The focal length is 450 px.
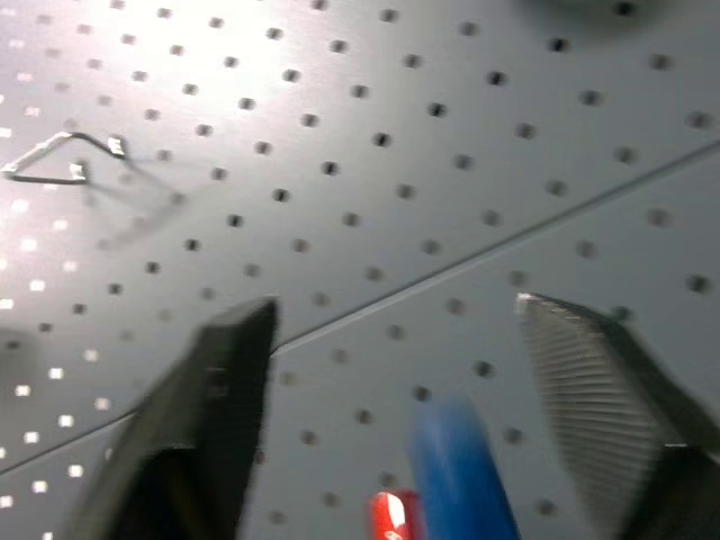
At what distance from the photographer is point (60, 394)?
0.268 metres

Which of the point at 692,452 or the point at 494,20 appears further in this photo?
the point at 494,20

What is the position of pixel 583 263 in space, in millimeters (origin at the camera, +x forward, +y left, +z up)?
(182, -92, 4)

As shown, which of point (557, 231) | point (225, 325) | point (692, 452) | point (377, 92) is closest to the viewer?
point (692, 452)

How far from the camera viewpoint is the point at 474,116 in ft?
0.678

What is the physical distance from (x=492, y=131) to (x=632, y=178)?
62mm

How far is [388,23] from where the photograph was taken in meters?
0.229

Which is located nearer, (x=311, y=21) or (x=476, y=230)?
(x=476, y=230)

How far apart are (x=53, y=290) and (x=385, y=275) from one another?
21.7cm

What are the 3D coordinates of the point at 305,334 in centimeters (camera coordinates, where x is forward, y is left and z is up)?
(21.9, 2.7, -3.1)

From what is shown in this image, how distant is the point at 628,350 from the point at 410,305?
13.3cm

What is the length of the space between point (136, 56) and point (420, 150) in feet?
0.663

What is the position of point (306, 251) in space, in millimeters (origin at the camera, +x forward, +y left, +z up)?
(226, 27, 11)

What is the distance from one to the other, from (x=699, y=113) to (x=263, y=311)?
0.192 m

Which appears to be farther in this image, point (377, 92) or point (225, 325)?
point (377, 92)

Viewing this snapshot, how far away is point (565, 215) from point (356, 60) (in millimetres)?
132

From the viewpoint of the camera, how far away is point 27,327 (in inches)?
11.01

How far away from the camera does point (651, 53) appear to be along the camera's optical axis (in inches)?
7.28

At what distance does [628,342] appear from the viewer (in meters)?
0.074

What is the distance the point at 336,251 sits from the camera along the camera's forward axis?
0.220m

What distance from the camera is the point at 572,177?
189mm

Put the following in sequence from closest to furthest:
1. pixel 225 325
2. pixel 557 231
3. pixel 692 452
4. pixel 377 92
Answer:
pixel 692 452 → pixel 225 325 → pixel 557 231 → pixel 377 92

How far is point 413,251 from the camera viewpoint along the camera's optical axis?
0.681 ft
